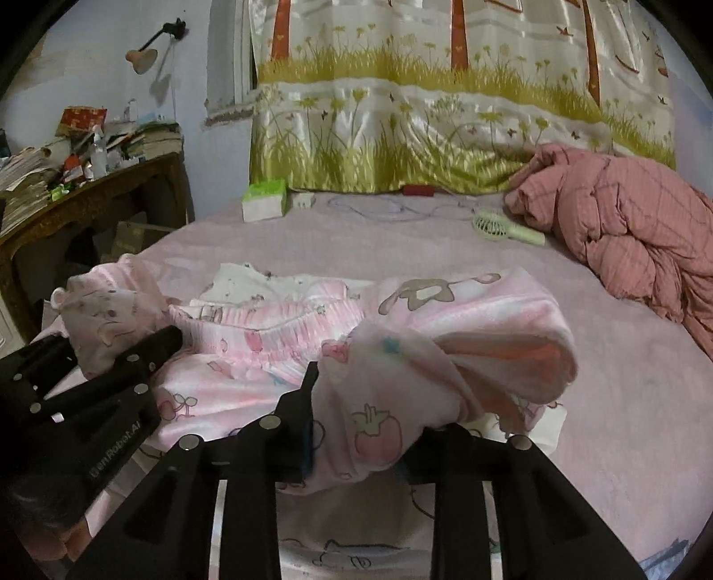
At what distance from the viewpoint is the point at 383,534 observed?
0.124m

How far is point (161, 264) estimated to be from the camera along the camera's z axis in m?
0.419

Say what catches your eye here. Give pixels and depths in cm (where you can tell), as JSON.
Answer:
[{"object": "cluttered wooden desk", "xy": [89, 188]}, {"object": "crumpled rose quilt", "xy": [633, 232]}, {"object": "pink cartoon-print pants", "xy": [285, 357], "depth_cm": 13.1}, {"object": "elastic waistband", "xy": [276, 326]}, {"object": "green hand fan", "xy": [504, 228], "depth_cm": 51.2}, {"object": "green-and-white tissue pack", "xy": [265, 201], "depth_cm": 57.1}]

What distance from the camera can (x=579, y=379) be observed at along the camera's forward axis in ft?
0.693

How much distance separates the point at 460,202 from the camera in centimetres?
65.6

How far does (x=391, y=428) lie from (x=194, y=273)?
0.424 m

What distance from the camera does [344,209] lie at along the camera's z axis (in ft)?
2.019

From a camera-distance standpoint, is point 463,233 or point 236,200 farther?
point 236,200

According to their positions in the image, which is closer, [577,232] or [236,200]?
[577,232]

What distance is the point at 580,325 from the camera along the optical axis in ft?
0.919

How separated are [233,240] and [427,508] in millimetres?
522

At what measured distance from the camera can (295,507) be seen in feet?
0.454

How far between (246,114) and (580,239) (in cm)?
106.1

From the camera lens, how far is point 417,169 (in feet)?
2.296

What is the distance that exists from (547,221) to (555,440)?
0.532 metres

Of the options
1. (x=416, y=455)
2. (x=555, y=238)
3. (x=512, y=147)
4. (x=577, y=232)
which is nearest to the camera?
(x=416, y=455)

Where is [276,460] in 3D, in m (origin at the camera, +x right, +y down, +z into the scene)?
(-0.022, 0.044, 0.065)

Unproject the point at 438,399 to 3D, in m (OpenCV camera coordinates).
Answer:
(0.026, 0.031, 0.081)
